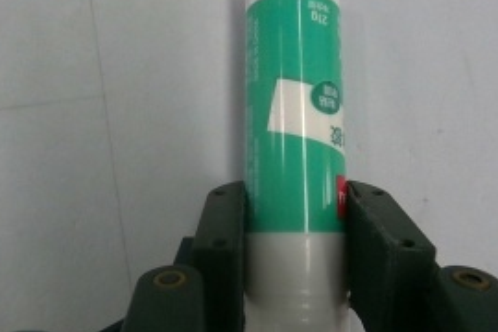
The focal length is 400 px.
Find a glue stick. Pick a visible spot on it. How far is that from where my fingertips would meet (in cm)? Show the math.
Where the fingertips would meet: at (290, 223), depth: about 11.2 cm
Glue stick: at (296, 185), depth: about 8.1 cm
Forward = object depth - fingertip depth = 8.1 - 11.2 = -3.1 cm
Right of the fingertips: about -0.1 cm
Down from the fingertips: about -1.0 cm
Straight-line distance = sqrt(forward^2 + right^2 + down^2) = sqrt((-3.1)^2 + (-0.1)^2 + (-1.0)^2) = 3.3 cm
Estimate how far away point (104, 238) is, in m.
0.11
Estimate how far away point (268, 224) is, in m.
0.08
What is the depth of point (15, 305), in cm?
10.6
